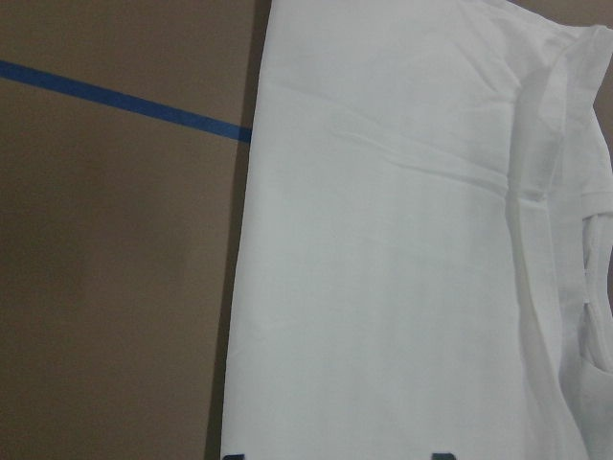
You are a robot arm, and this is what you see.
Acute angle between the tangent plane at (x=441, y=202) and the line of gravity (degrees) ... 90
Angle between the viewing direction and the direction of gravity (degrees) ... 23
